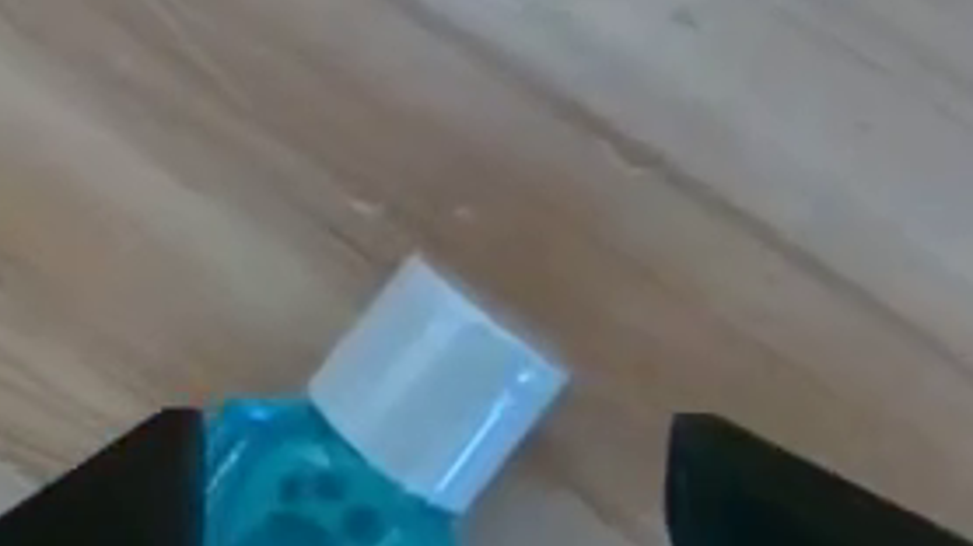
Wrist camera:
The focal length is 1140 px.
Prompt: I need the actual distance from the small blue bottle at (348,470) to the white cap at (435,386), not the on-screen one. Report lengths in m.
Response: Roughly 0.014 meters.

